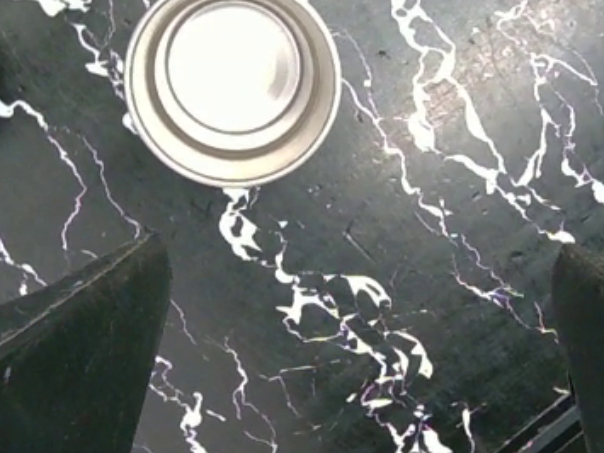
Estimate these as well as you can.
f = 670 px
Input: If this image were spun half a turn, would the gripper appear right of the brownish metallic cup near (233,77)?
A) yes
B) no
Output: B
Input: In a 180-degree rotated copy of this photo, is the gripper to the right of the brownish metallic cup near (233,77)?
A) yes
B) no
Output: B
